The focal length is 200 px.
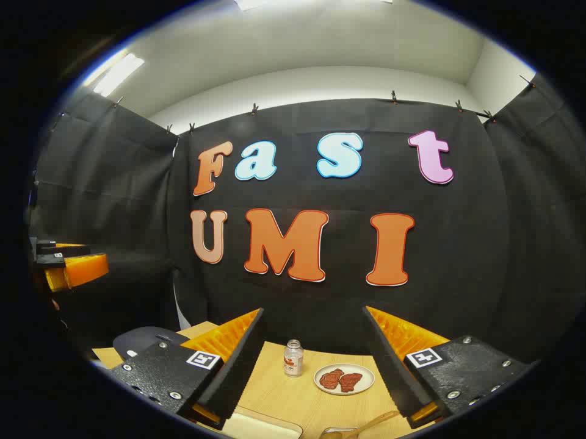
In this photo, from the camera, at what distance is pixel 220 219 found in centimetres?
93.7

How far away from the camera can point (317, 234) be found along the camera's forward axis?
0.762 metres

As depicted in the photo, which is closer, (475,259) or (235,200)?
(475,259)

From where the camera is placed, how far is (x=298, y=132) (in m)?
0.845

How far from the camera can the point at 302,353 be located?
491 mm

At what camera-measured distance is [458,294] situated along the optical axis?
1.710ft

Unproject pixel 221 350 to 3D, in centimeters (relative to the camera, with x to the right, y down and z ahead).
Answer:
(-4.2, 8.1, 8.0)

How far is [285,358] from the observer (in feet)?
1.568

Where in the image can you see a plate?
(344, 378)

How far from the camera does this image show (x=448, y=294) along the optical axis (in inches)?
21.33

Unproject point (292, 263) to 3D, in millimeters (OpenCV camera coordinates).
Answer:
(-6, 203, 789)

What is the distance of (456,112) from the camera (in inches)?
23.02

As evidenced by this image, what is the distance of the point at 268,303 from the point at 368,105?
117.6 centimetres

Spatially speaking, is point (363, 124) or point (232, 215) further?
point (232, 215)

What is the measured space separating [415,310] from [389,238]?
36.1 cm

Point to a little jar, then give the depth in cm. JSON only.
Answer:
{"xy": [293, 358], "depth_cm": 46.9}

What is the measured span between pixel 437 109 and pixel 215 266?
1474 mm

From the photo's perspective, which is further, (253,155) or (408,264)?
(253,155)

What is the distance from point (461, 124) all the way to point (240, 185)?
1.175 m
